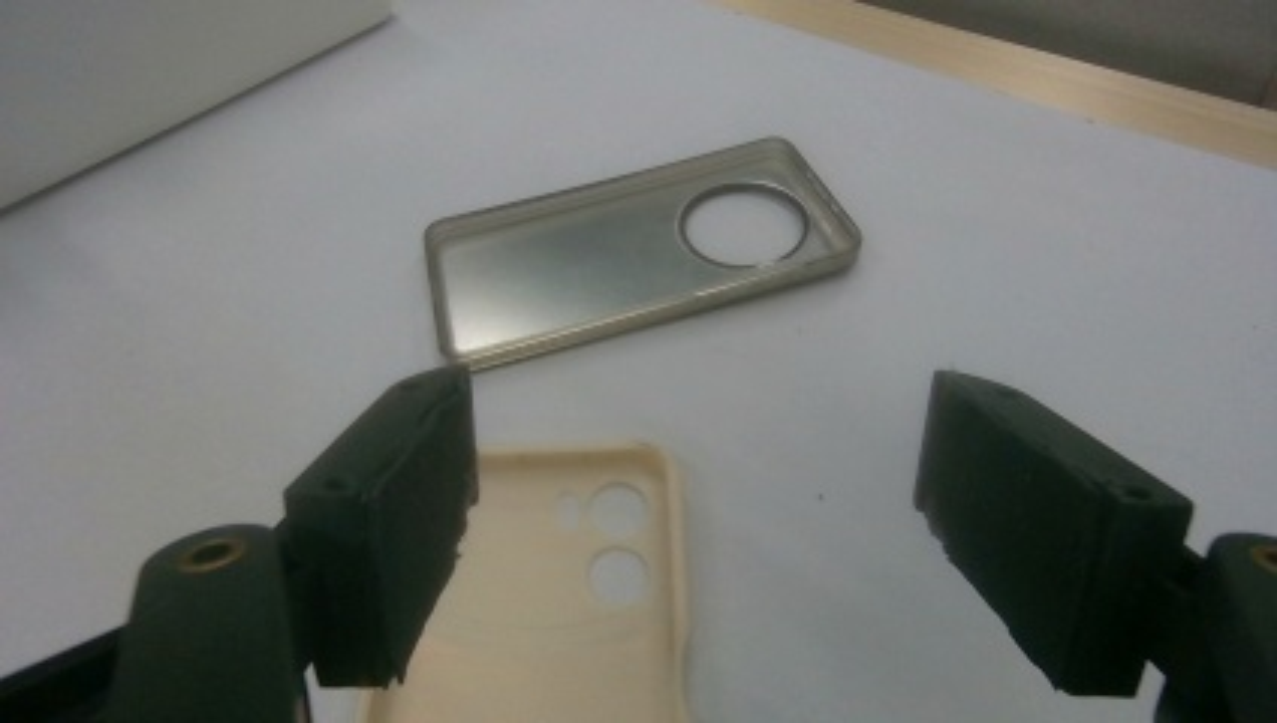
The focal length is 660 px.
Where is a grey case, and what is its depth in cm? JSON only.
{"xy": [603, 272], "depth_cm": 26.3}
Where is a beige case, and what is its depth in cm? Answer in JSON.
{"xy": [573, 600], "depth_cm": 18.1}
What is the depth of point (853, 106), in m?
0.323
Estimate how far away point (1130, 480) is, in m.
0.068
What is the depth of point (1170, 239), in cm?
25.4
